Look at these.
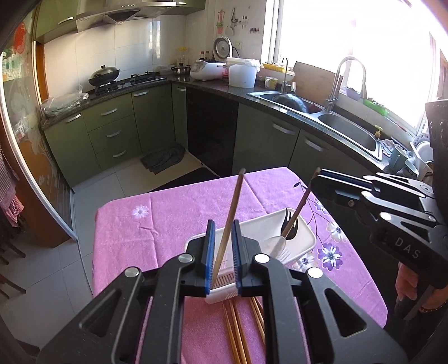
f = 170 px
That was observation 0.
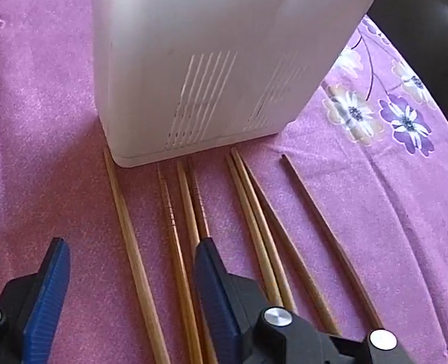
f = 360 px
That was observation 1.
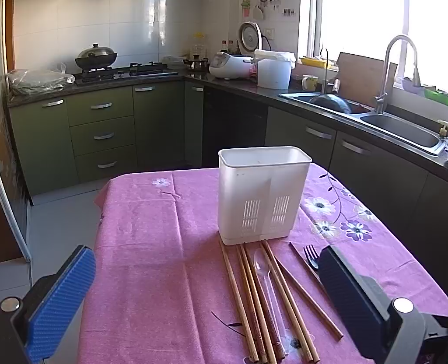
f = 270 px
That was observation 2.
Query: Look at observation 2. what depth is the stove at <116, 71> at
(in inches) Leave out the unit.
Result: 72.8
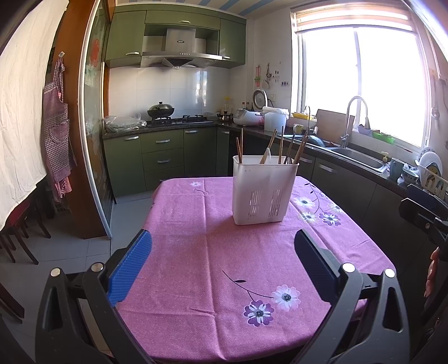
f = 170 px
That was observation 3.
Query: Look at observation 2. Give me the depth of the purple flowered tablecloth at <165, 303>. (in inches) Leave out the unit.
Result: 13.7
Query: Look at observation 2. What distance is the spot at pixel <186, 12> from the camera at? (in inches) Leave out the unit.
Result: 84.8
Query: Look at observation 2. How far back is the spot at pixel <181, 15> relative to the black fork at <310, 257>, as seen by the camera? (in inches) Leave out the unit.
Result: 66.9
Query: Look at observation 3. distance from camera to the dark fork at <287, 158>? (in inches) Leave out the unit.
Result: 15.6
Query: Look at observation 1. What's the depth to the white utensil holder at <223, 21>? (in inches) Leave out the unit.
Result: 5.3
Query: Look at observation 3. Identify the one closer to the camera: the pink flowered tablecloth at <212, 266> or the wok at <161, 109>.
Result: pink flowered tablecloth
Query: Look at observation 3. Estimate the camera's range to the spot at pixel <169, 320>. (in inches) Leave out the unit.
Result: 7.4
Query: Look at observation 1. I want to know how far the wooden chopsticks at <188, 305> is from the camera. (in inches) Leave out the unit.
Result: 7.4
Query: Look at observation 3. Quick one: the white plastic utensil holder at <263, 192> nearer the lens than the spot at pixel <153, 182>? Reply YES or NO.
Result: YES
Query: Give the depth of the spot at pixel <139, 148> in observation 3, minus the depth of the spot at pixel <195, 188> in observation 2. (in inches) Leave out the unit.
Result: 38.5
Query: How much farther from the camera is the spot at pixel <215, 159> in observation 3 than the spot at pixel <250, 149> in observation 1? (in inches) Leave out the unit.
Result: 72.3
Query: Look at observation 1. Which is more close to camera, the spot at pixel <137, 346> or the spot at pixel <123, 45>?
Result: spot at pixel <123, 45>
